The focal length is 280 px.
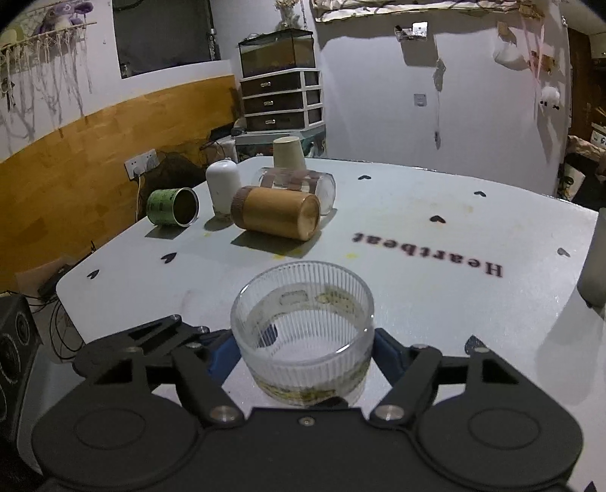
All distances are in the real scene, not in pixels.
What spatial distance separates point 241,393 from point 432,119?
1217 millimetres

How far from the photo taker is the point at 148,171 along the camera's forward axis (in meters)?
1.032

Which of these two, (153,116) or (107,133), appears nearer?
(107,133)

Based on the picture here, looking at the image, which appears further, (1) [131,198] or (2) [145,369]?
(1) [131,198]

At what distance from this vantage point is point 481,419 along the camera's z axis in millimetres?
47

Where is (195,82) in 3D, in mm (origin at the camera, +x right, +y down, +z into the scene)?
(-579, -915, 1132)

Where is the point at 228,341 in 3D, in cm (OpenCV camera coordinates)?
(-3.5, 3.3, 11.4)

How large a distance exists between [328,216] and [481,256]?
0.824ft

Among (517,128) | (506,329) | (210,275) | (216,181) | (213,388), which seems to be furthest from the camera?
(517,128)

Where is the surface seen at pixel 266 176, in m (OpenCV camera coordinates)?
(-0.072, -0.146, 0.458)

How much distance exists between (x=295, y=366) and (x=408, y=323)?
7.79 inches

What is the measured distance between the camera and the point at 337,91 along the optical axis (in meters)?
1.144

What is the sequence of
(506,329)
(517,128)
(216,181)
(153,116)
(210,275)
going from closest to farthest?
1. (506,329)
2. (210,275)
3. (216,181)
4. (517,128)
5. (153,116)

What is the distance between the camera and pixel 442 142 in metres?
1.044

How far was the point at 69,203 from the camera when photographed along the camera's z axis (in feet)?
2.602

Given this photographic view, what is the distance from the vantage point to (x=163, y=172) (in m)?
1.001

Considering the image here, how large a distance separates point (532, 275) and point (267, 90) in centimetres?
120.7

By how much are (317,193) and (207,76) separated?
50.75 inches

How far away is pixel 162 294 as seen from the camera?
0.348 m

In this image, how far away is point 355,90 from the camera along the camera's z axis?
43.29 inches

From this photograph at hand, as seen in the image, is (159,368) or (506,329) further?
(506,329)

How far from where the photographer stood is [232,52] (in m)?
1.216

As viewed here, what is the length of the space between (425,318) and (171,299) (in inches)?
12.13
